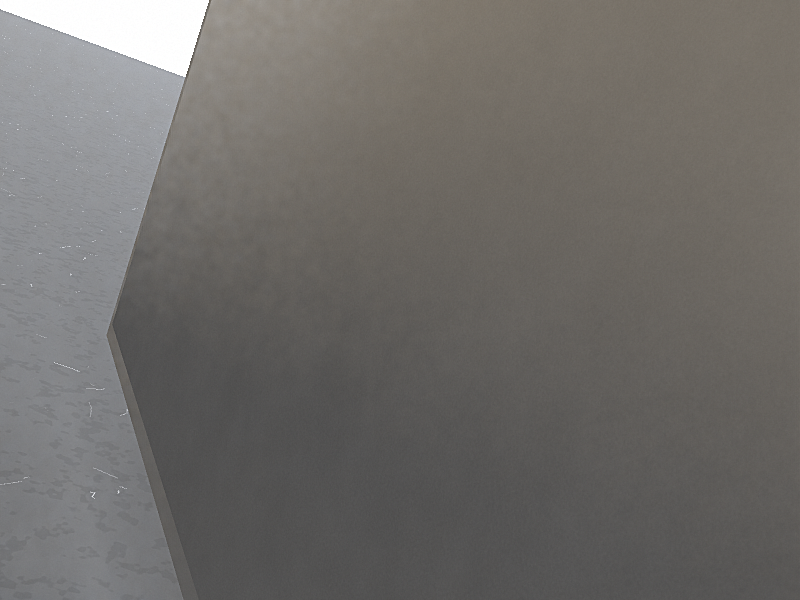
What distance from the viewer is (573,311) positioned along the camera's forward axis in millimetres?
183

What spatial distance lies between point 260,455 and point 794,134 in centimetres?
21.3

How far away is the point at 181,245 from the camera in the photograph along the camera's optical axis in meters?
0.462

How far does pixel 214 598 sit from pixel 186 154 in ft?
0.849

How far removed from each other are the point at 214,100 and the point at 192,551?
0.759 feet

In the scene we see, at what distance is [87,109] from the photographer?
2056mm

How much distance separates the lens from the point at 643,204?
0.566ft

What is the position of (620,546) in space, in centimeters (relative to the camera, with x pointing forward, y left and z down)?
(15.9, -3.8, 4.3)

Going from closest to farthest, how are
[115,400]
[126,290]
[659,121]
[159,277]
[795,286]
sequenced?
1. [795,286]
2. [659,121]
3. [159,277]
4. [126,290]
5. [115,400]

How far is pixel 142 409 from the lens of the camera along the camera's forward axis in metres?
0.458

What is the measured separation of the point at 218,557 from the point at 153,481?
10.4 centimetres

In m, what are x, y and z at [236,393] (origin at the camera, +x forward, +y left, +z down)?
(0.344, 0.061, 0.035)

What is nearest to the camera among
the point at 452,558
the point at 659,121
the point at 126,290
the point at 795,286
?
the point at 795,286

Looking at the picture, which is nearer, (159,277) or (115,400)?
(159,277)

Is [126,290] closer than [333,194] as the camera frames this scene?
No

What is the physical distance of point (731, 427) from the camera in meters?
0.144

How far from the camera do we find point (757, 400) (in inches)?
5.53

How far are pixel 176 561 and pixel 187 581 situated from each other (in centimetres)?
1.8

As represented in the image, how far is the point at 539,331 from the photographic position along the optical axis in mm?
192

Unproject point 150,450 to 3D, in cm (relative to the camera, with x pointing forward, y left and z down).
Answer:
(43.1, 11.7, 7.1)

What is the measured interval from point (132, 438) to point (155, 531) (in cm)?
11.4

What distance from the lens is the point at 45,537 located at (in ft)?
1.584

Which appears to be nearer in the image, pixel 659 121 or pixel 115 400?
pixel 659 121
